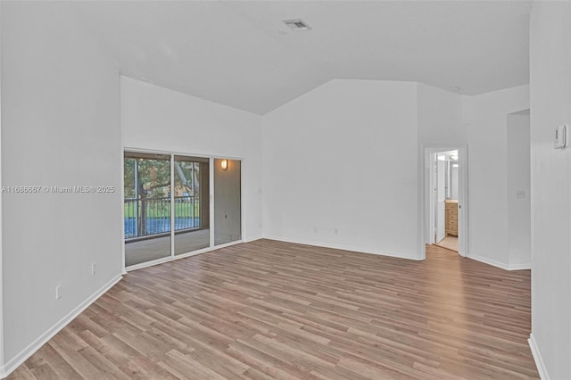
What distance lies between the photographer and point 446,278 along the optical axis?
14.0 feet

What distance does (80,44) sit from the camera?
333 centimetres

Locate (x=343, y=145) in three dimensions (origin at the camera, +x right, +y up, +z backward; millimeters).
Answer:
(1159, 890, -6141)

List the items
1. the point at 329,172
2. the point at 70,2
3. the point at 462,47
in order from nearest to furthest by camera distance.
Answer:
the point at 70,2, the point at 462,47, the point at 329,172

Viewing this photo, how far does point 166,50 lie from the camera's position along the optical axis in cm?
409

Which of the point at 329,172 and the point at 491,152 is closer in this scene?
the point at 491,152

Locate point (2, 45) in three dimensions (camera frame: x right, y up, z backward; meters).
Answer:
(-2.11, 1.08, -2.27)

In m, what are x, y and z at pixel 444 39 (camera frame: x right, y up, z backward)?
(1.84, 1.73, -3.52)

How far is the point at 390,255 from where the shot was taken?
5570mm

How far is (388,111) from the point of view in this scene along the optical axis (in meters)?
5.53

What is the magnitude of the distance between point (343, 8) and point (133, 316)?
12.7ft

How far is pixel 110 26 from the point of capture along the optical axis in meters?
3.54

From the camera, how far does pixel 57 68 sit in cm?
295

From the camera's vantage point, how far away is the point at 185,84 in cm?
510

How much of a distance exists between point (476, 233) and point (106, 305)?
18.6 ft

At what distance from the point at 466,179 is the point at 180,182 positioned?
514 centimetres

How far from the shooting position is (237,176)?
271 inches

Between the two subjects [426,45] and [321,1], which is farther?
[426,45]

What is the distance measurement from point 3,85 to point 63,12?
120 cm

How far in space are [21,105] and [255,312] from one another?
2777mm

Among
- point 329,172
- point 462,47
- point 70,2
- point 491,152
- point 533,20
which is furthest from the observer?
point 329,172

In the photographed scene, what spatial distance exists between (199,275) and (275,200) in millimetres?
3071

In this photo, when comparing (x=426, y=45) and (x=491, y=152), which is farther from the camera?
(x=491, y=152)
